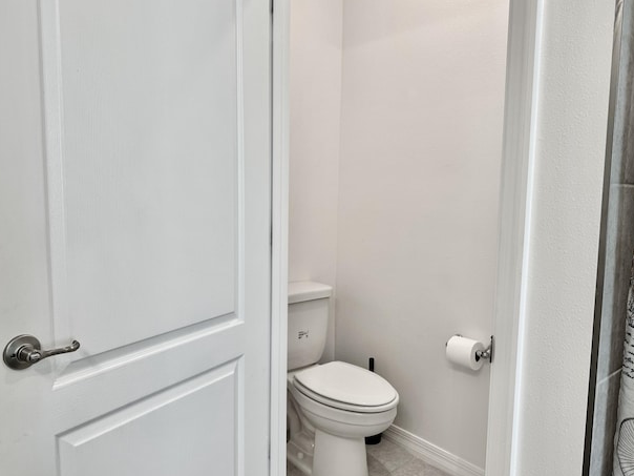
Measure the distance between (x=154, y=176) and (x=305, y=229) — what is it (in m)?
1.38

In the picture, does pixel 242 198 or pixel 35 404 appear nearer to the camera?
pixel 35 404

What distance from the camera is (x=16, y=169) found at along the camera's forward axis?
0.71 m

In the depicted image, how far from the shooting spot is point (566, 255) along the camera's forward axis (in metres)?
0.84

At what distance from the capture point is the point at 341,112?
2.36m

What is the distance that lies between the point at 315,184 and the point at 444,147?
2.37 feet

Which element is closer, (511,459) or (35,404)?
(35,404)

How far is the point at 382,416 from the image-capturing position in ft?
5.61

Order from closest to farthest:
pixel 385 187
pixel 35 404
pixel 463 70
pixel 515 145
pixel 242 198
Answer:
1. pixel 35 404
2. pixel 515 145
3. pixel 242 198
4. pixel 463 70
5. pixel 385 187

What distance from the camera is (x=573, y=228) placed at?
2.71ft

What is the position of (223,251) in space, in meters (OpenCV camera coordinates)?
(-0.25, 0.04, 1.12)

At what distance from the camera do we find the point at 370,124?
2.22 metres

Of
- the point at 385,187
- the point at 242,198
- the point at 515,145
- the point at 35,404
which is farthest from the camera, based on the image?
the point at 385,187

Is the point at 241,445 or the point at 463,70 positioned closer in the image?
the point at 241,445

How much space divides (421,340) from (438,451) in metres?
0.52

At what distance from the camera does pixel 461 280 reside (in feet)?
6.13

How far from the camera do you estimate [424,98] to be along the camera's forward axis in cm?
196

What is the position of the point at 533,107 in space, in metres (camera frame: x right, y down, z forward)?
(0.45, -0.27, 0.86)

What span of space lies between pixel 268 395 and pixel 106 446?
20.7 inches

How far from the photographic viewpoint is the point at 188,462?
1.07 m

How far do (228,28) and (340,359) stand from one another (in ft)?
6.28

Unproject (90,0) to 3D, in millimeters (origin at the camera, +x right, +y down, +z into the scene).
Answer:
(-441, -462, 796)

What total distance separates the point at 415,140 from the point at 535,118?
117 cm
